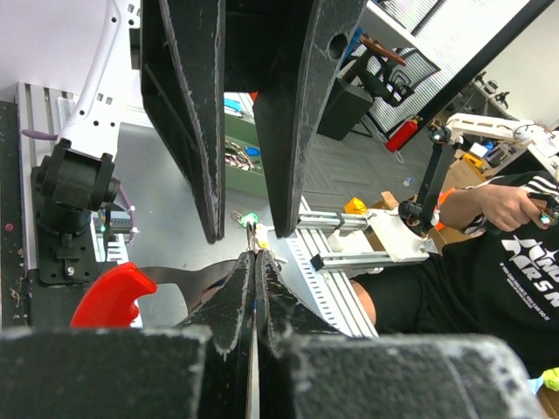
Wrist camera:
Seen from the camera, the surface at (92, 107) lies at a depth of 42 cm.
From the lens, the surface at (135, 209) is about 61 cm away.
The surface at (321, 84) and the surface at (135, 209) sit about 53 cm from each other.
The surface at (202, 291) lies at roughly 58 cm from the camera.
